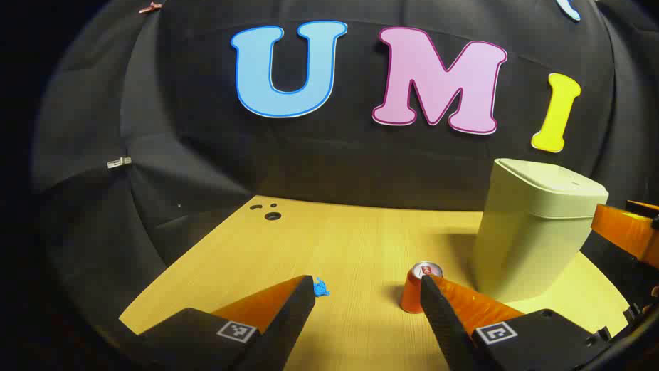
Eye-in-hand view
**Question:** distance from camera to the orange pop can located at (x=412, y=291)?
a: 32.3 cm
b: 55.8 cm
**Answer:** a: 32.3 cm

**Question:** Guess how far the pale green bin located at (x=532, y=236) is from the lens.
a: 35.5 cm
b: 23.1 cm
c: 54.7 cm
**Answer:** b: 23.1 cm

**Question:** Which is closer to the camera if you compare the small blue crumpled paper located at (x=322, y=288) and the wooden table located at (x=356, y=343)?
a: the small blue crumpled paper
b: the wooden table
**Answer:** b: the wooden table

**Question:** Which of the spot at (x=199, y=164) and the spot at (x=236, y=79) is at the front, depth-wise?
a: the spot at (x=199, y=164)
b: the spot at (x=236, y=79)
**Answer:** b: the spot at (x=236, y=79)

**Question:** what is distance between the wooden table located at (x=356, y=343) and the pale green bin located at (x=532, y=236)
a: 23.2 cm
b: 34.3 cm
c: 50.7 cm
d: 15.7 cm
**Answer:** b: 34.3 cm

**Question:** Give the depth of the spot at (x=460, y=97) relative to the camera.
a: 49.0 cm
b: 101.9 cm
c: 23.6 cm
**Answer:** a: 49.0 cm

